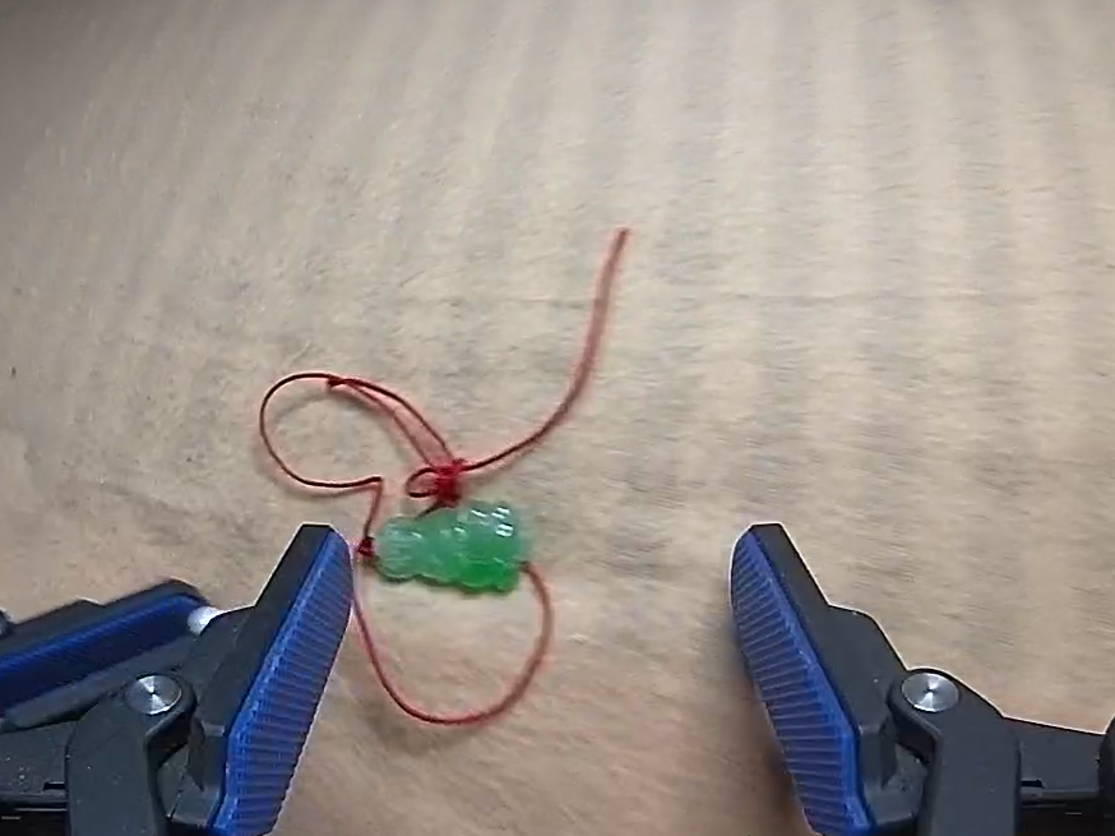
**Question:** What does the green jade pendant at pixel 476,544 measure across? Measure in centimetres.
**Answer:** roughly 1.5 cm

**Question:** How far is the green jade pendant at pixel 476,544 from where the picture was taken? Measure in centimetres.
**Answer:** Depth: 14.4 cm.

